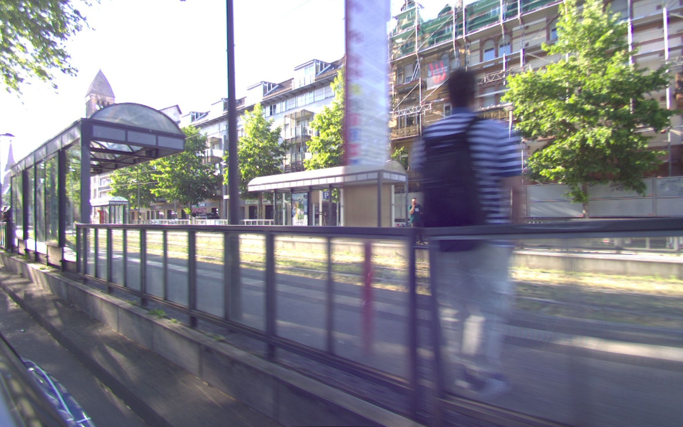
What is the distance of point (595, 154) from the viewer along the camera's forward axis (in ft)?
57.7

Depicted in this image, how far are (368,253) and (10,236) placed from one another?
38.5ft

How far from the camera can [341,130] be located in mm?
2195

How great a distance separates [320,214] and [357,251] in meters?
4.90

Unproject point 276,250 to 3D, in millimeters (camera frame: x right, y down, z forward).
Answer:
(-2486, 1555, 14782)

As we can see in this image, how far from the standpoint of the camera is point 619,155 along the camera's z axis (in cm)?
1804

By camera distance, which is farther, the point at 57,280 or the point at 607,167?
the point at 607,167

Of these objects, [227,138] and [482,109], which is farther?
[227,138]

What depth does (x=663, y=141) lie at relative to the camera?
1991 cm

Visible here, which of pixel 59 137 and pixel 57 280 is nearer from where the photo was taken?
pixel 57 280

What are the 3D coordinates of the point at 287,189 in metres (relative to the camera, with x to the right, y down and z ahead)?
(-2.57, -1.16, 18.95)

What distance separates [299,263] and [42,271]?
5652 millimetres

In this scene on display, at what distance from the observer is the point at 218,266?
9835 millimetres

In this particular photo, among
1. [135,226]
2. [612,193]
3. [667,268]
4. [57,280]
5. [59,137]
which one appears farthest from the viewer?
[612,193]

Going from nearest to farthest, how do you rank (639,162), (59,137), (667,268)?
(59,137) < (667,268) < (639,162)

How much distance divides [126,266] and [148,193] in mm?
53214

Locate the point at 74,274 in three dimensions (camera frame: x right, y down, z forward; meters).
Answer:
(-4.68, 1.09, 6.35)

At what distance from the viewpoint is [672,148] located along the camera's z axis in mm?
19550

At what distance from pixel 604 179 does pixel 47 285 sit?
22.2 meters

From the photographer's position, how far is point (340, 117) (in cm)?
221

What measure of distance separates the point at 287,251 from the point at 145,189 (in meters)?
48.9

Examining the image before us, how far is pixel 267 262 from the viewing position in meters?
10.5

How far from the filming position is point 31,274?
7.77m
